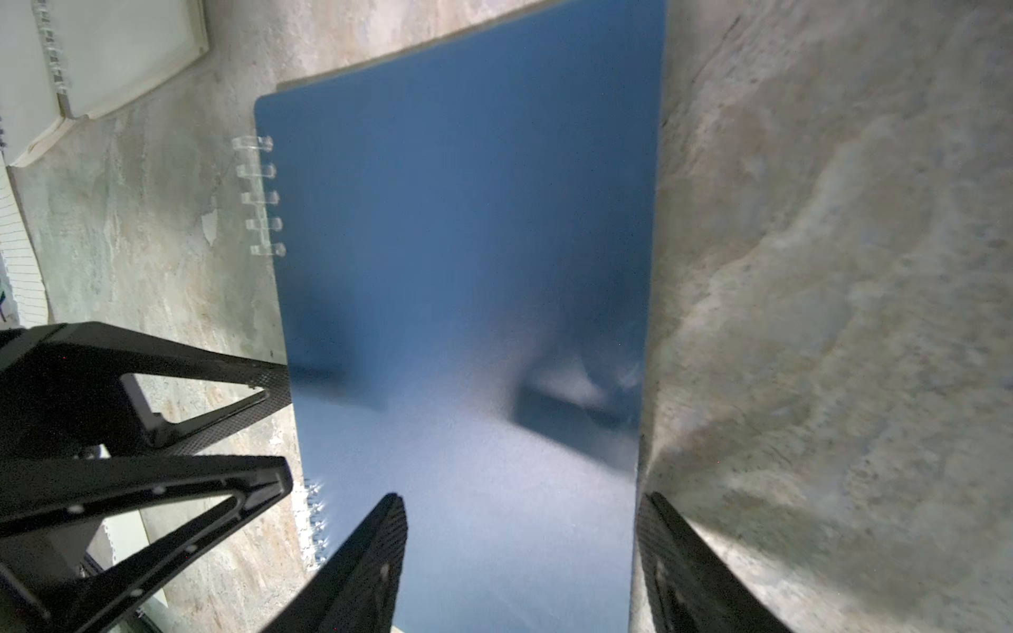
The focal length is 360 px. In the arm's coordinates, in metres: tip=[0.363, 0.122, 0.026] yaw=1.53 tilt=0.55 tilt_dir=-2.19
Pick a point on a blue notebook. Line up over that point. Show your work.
Blue notebook: pixel (466, 161)
Where the gripper would land: (550, 465)
Offset right in the picture ≈ -0.027 m
Offset up in the picture ≈ 0.089 m
Picture right, in the arm's axes = (cos(yaw), sin(yaw)) = (cos(1.53), sin(1.53)) = (0.041, 0.999)
Picture up, in the arm's axes = (-sin(yaw), cos(yaw)) = (-0.999, 0.041)
Move = offset right × picture right + offset up × picture up = -0.027 × (0.041, 0.999) + 0.089 × (-0.999, 0.041) = (-0.090, -0.023) m
Target = tip + move = (0.363, 0.122) + (-0.090, -0.023) = (0.273, 0.099) m
Length of the move = √((-0.090)² + (-0.023)²) = 0.093 m
Lined up before the move (within 0.02 m)? 0.093 ≥ 0.02, so no
